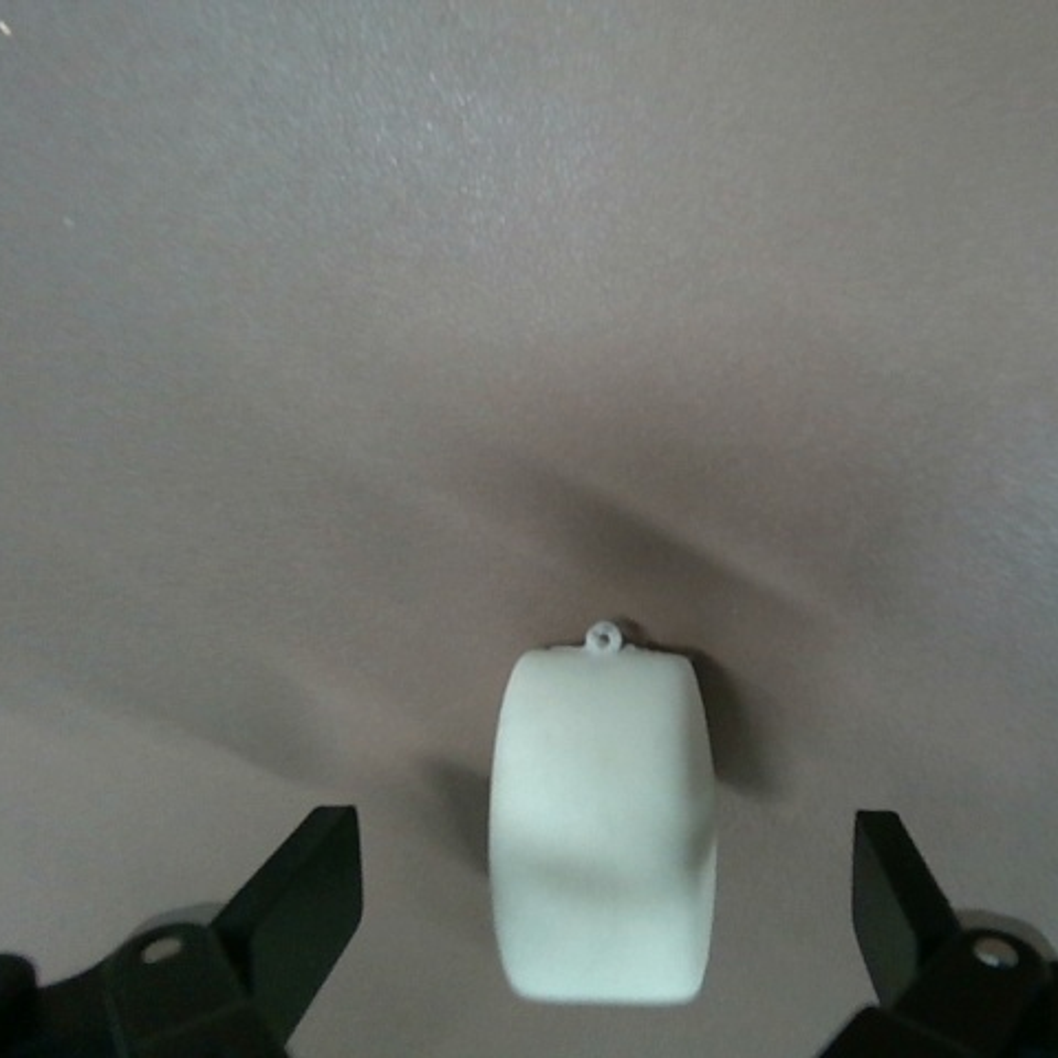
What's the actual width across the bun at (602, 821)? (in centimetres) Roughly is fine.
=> 4 centimetres
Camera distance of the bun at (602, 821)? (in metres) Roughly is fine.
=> 0.13 metres
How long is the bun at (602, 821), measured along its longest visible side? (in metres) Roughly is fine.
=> 0.06 metres
